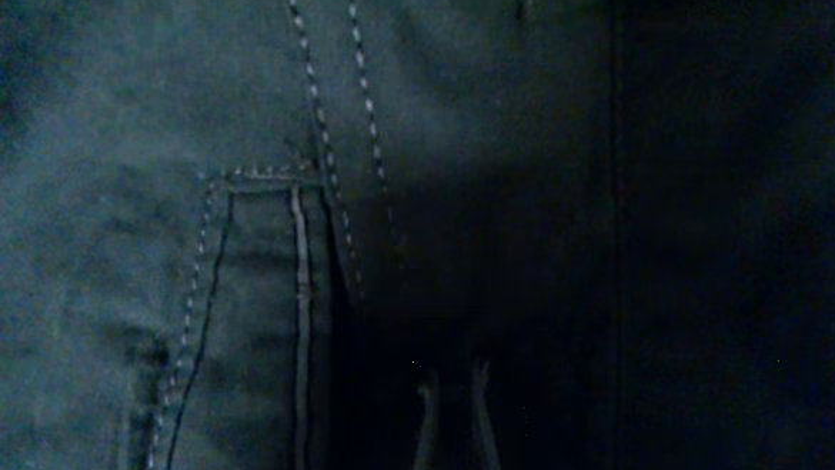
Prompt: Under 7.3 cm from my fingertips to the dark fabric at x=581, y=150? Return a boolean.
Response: true

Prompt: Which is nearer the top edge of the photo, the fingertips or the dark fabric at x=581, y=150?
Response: the dark fabric at x=581, y=150

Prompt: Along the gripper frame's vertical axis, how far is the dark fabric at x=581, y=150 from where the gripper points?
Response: up 4.9 cm

